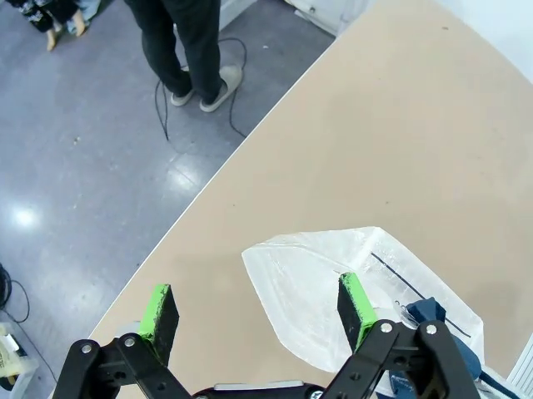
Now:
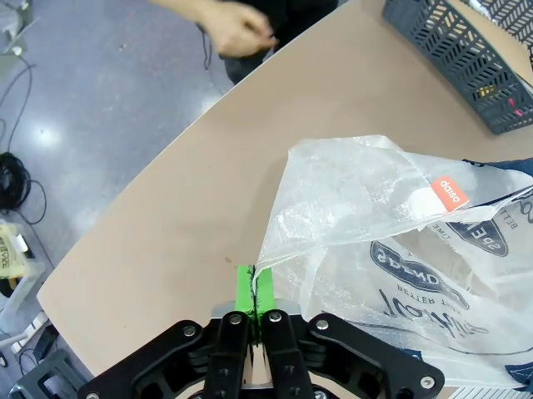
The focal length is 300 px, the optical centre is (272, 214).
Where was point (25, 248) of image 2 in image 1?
[16, 347]
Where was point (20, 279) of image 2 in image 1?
[17, 376]
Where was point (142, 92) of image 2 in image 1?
[103, 188]
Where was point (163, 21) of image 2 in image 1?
[114, 109]
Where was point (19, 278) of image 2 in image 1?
[16, 375]
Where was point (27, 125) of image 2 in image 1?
out of view
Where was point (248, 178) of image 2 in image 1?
[181, 350]
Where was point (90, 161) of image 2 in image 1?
[64, 261]
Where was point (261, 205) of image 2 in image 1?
[197, 374]
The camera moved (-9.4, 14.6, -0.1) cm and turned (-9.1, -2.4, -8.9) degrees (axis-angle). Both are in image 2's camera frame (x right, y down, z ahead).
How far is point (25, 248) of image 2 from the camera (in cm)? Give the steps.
Same point in image 1: (16, 347)
Lens distortion: too large to triangulate
Estimated depth ≈ 129.2 cm
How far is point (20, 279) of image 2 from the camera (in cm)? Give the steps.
Same point in image 1: (17, 376)
Lens distortion: too large to triangulate
Estimated depth ≈ 127.3 cm
